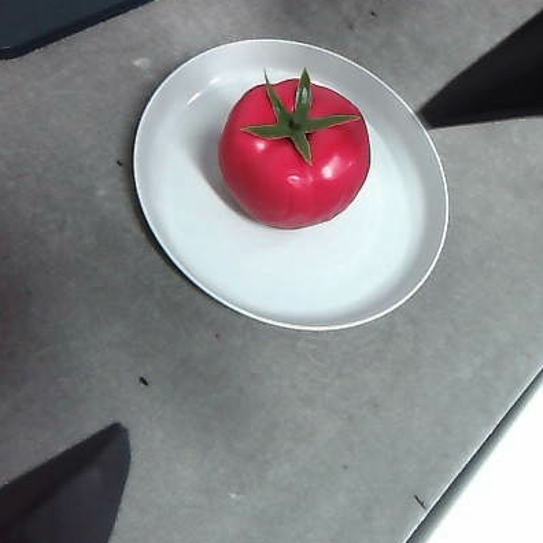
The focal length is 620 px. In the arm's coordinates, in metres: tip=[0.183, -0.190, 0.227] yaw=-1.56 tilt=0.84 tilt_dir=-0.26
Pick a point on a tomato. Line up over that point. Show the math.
Tomato: pixel (295, 154)
Where the gripper would land: (230, 524)
Error right in the image ~ 0.010 m
Error up in the image ~ 0.165 m
Image right, in the arm's axes = (cos(yaw), sin(yaw)) = (cos(-1.56), sin(-1.56)) = (0.011, -1.000)
Image up, in the arm's axes = (-sin(yaw), cos(yaw)) = (1.000, 0.011)
Move = error right * image right + error up * image up = 0.010 * (0.011, -1.000) + 0.165 * (1.000, 0.011) = (0.165, -0.008) m
Goal = tip + move = (0.183, -0.190) + (0.165, -0.008) = (0.348, -0.198) m
Length of the move = sqrt(0.165**2 + (-0.008)**2) = 0.165 m
Lined up to begin with (within 0.02 m)? 0.165 >= 0.02, so no
